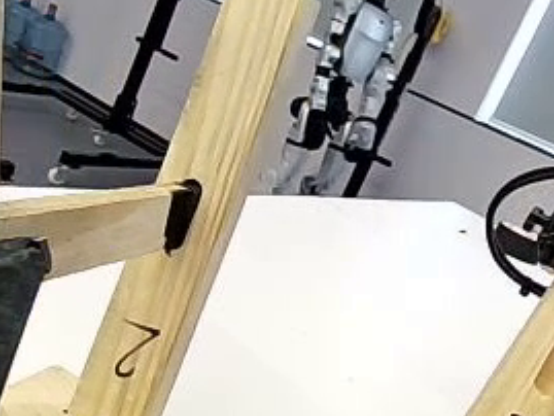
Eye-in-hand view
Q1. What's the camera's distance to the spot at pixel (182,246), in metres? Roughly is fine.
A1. 0.26

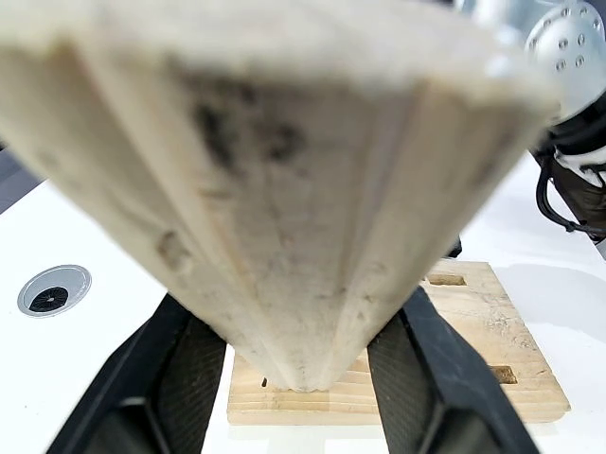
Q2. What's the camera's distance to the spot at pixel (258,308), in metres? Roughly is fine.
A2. 0.06

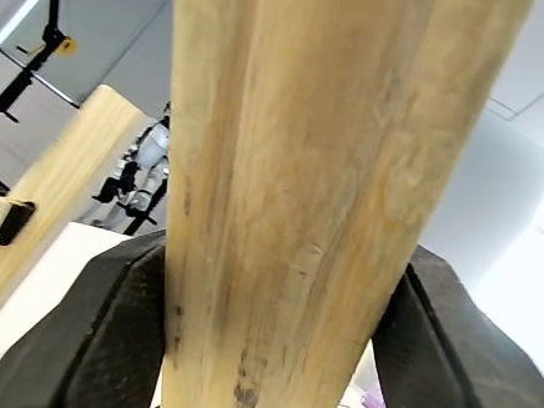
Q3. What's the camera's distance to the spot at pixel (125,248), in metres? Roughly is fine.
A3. 0.08

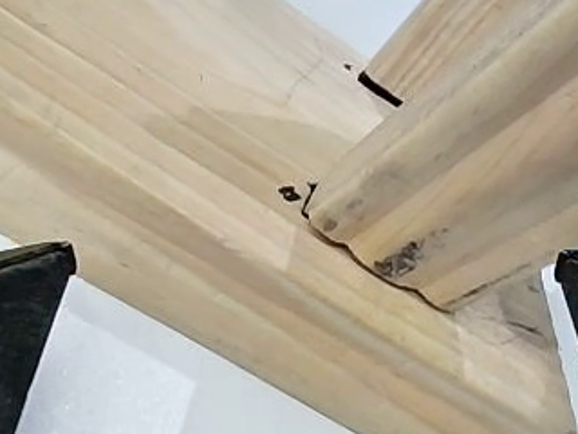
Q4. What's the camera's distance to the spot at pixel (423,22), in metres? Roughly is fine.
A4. 0.19

